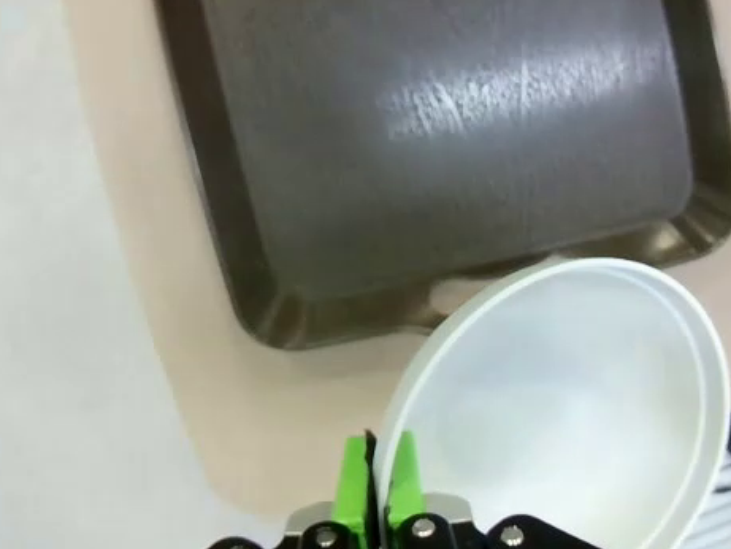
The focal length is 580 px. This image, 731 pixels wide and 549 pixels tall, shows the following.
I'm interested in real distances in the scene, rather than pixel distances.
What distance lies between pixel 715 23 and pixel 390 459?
34.0 cm

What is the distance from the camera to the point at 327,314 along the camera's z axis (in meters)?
0.329

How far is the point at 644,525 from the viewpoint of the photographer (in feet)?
0.516

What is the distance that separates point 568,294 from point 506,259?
18.9 cm

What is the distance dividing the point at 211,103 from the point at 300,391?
17.8cm

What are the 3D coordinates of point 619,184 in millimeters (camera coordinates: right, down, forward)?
(152, -52, 318)

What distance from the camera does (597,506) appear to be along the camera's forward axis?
159mm

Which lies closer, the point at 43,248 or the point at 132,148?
the point at 132,148

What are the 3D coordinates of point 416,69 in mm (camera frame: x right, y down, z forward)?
(27, -108, 290)

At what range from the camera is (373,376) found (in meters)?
0.348

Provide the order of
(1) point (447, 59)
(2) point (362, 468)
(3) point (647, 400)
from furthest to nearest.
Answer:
(1) point (447, 59) > (3) point (647, 400) > (2) point (362, 468)

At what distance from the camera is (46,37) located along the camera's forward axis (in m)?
0.321

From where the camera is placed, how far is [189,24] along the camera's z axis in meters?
0.271

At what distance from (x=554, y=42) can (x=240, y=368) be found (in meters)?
0.263

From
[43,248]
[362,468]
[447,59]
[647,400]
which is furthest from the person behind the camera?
[43,248]

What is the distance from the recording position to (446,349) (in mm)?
130

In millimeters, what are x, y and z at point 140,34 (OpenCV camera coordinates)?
(-119, -127, 270)

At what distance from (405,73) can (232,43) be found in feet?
0.303

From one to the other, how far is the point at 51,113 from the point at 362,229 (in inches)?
8.93

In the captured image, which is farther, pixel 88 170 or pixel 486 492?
pixel 88 170

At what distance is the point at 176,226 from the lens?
1.011ft

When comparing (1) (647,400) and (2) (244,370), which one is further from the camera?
(2) (244,370)

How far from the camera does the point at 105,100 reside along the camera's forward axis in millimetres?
281
